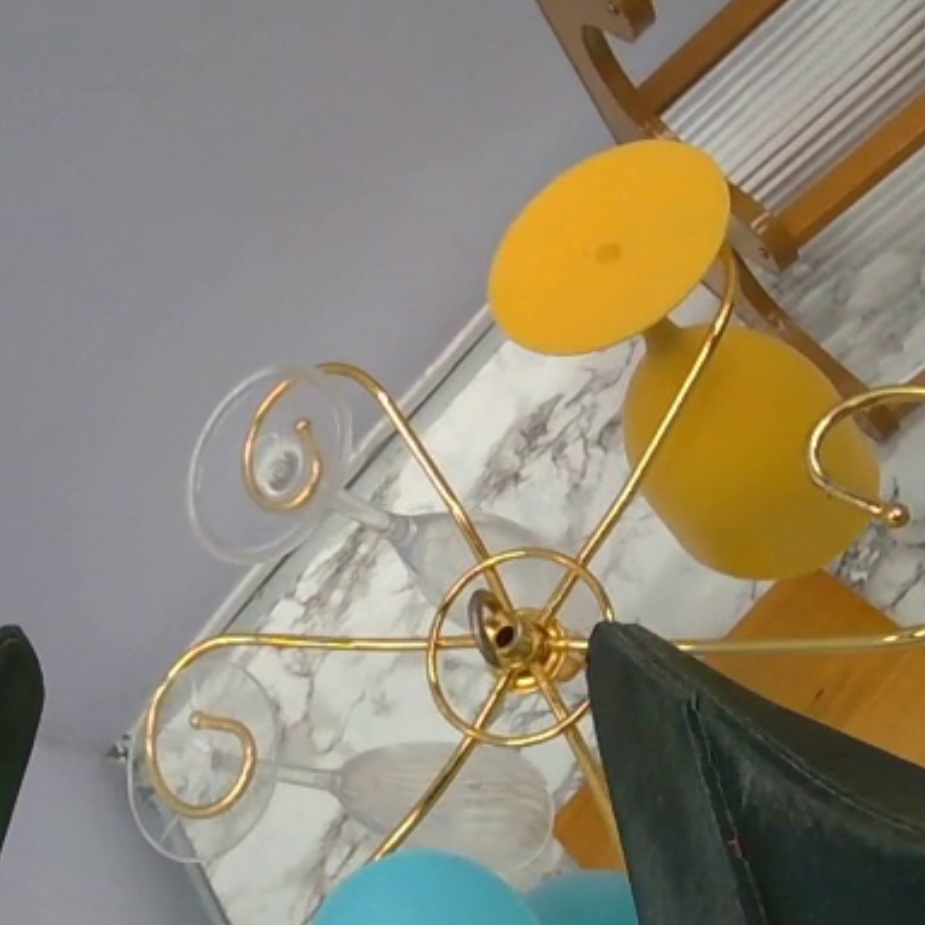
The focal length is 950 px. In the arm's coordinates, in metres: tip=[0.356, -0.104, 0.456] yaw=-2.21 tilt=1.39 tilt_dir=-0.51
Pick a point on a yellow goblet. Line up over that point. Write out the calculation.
Yellow goblet: at (620, 239)
Spot straight below the gripper: (829, 888)
Error right in the picture ≈ 0.032 m (as if seen from straight overhead; perspective puts the point's pixel left of the landing spot)
Error up in the picture ≈ 0.150 m
Picture right, in the arm's axes = (cos(yaw), sin(yaw)) = (cos(-2.21), sin(-2.21)) = (-0.597, -0.803)
Picture up, in the arm's axes = (-sin(yaw), cos(yaw)) = (0.803, -0.597)
Move = error right × picture right + error up × picture up = 0.032 × (-0.597, -0.803) + 0.150 × (0.803, -0.597) = (0.101, -0.115) m
New position = tip + move = (0.356, -0.104) + (0.101, -0.115) = (0.457, -0.219) m
Distance to move = √(0.101² + (-0.115)²) = 0.153 m
Already lined up (within 0.02 m)? 0.153 ≥ 0.02, so no
